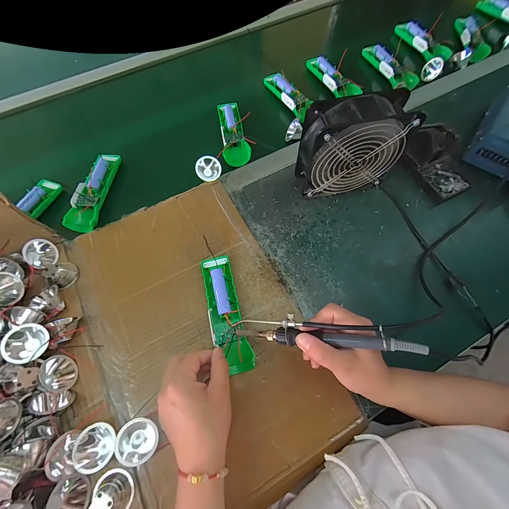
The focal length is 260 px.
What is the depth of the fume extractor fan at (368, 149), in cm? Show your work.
Edge pixels: (303, 122), (423, 122)
Physical size ≈ 18.3 cm
Apparent size = 423 - 303 = 120 px
Depth = focal length · physical size / apparent size = 260 · 18.3 / 120 = 39.6 cm
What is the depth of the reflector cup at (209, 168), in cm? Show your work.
Edge pixels: (194, 168), (221, 168)
Physical size ≈ 4.8 cm
Apparent size = 221 - 194 = 27 px
Depth = focal length · physical size / apparent size = 260 · 4.8 / 27 = 46.2 cm
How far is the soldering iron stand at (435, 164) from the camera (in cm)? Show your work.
Edge pixels: (415, 131), (464, 192)
Physical size ≈ 12.7 cm
Apparent size = √((464 - 415)² + (192 - 131)²) = 78 px
Depth = focal length · physical size / apparent size = 260 · 12.7 / 78 = 42.3 cm
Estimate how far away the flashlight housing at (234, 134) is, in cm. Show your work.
Edge pixels: (227, 103), (238, 167)
Physical size ≈ 12.3 cm
Apparent size = √((238 - 227)² + (167 - 103)²) = 65 px
Depth = focal length · physical size / apparent size = 260 · 12.3 / 65 = 49.2 cm
